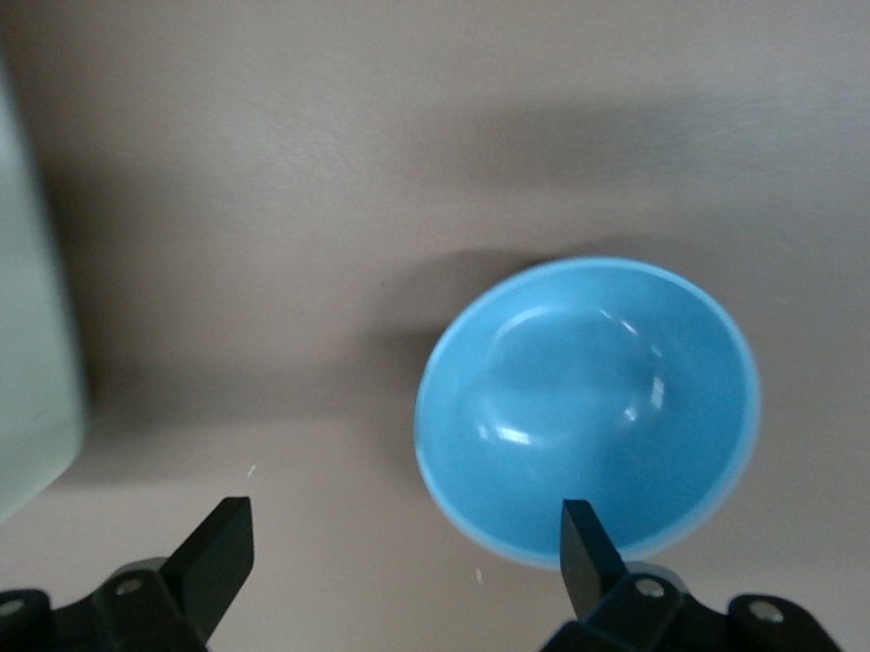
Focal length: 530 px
> How far do I need to slide sideways to line up with the blue bowl @ 589,409 in cm? Digits only. Count right as positive.
8.2
> How far to go forward till I'm level with the blue bowl @ 589,409 in cm? Digits only.
9.1
